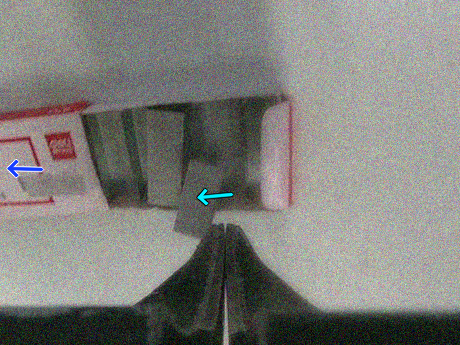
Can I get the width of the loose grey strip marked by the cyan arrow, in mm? 13 mm
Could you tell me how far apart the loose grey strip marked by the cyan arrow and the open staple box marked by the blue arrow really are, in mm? 71 mm
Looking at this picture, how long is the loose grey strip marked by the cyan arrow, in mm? 27 mm
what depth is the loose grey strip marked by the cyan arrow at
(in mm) 149 mm
